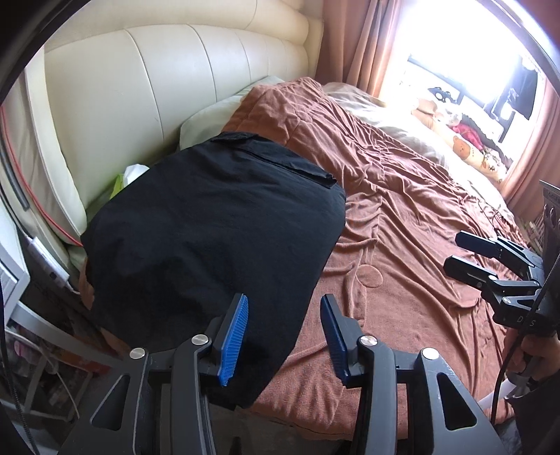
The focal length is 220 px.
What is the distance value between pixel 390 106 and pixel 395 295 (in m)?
1.254

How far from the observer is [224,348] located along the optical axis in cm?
7.0

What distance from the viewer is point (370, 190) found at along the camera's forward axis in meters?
0.517

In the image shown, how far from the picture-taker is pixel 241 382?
99mm

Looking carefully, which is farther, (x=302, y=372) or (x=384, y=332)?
(x=384, y=332)

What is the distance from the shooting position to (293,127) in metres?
0.428

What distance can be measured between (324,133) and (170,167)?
0.388 m

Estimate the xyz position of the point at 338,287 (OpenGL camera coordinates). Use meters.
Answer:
(0.094, -0.071, -0.330)

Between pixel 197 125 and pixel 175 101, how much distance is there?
8.9 cm

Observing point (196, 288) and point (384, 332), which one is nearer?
point (196, 288)

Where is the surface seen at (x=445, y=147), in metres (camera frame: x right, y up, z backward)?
(0.984, 0.571, -0.910)

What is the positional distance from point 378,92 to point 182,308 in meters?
1.664

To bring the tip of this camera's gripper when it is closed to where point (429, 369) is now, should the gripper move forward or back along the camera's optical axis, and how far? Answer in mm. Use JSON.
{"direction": "back", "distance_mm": 80}

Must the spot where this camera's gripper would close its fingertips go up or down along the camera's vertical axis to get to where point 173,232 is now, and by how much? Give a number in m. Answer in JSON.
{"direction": "up", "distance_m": 0.043}

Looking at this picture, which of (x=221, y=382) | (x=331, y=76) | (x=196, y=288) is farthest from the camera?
(x=331, y=76)

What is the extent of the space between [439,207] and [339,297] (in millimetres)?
511

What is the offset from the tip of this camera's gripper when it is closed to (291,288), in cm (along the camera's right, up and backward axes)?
(0.8, 0.4, -1.2)

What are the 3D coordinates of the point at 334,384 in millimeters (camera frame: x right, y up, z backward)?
(68, -180, -225)

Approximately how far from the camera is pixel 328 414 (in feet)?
0.649

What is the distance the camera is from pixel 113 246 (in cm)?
14.1

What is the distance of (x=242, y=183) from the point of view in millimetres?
212

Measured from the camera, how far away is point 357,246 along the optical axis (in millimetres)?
388

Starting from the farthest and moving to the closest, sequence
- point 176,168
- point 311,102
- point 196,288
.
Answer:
point 311,102 > point 176,168 > point 196,288

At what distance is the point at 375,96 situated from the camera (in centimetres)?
112.8

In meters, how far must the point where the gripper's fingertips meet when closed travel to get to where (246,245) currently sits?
0.049

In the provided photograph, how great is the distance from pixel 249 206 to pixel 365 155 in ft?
1.944

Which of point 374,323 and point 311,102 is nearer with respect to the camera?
point 374,323
